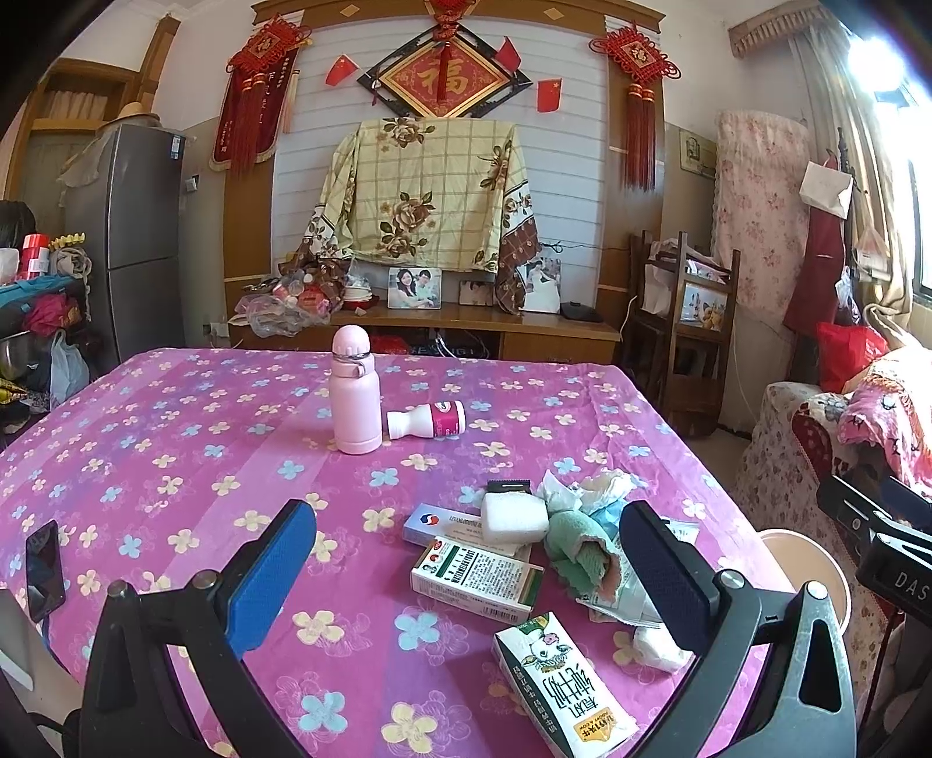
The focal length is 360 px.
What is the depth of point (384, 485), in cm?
41.4
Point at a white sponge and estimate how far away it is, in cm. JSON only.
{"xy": [512, 516], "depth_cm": 30.4}
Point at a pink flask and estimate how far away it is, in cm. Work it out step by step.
Location: (354, 390)
Edges: (330, 391), (380, 388)
Size in pixels = √((380 - 330)² + (391 - 388)²) = 50 px
Physical size ≈ 6.5 cm
Distance = focal length · physical size / size in pixels = 360 · 6.5 / 50 = 46.8 cm
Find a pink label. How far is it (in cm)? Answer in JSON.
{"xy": [444, 414], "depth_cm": 50.0}
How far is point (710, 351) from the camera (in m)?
1.39
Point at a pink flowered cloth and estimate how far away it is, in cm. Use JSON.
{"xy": [173, 462], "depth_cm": 39.0}
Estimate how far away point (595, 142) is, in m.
1.40
